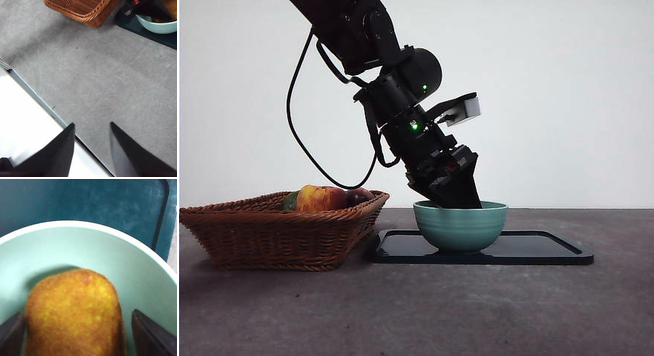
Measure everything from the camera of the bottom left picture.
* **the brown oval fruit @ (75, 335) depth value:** 117 mm
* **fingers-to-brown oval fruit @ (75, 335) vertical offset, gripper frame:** down by 4 mm
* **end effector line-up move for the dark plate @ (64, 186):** left by 13 mm, then up by 55 mm
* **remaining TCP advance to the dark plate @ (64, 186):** 97 mm
